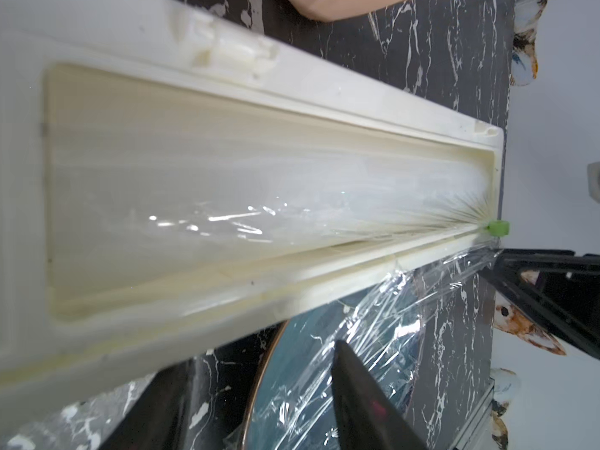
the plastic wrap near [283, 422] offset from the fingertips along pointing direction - 4.6 cm.
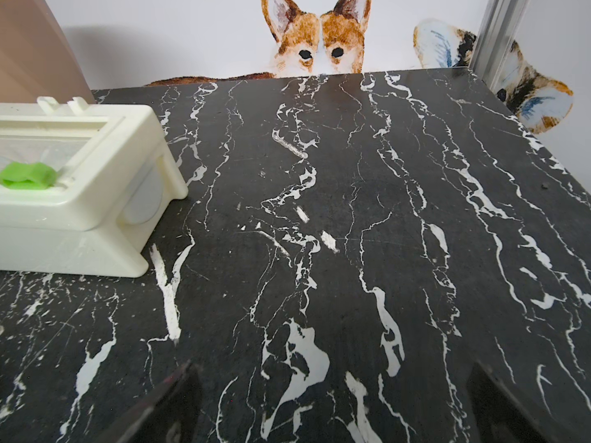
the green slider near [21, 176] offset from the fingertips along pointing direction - 6.5 cm.
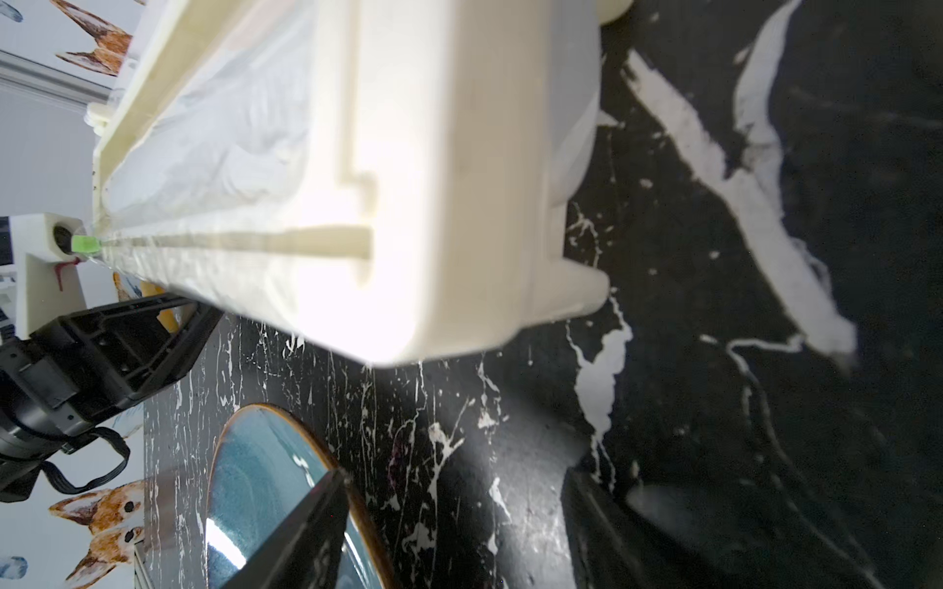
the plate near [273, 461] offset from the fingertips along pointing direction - 5.3 cm.
